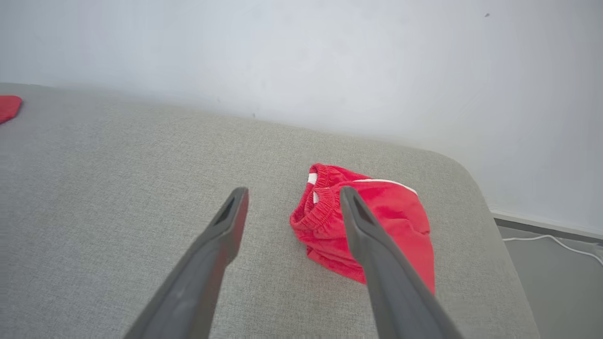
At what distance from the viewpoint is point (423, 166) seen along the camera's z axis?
1.333 feet

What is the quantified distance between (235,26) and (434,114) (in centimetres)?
44.8

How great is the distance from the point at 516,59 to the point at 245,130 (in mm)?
502

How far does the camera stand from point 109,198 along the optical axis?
0.274 metres

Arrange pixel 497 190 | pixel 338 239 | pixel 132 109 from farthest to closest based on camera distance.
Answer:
1. pixel 497 190
2. pixel 132 109
3. pixel 338 239

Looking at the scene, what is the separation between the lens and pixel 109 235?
0.247m

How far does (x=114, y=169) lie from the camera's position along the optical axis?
30.4 centimetres

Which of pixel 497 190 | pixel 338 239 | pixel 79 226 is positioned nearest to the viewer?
pixel 338 239

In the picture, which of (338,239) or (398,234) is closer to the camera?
(338,239)

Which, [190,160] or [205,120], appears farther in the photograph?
[205,120]

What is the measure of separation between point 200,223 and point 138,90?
500mm

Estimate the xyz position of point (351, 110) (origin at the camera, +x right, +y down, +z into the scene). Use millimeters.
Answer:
(116, -129, 523)

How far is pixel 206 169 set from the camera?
323mm

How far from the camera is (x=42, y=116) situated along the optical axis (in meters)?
0.368

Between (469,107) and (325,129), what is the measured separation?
0.309 metres

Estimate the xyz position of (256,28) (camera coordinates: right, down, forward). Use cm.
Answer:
(-8.2, -26.4, 43.4)

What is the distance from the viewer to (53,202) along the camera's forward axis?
0.865ft

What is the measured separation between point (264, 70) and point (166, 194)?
0.327 meters

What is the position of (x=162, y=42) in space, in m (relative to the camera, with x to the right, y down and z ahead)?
(-0.291, -0.267, 0.479)

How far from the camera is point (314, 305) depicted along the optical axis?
0.228 meters

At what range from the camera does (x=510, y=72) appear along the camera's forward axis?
0.412 meters

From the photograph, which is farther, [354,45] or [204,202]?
[354,45]

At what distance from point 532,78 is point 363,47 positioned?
0.326 meters
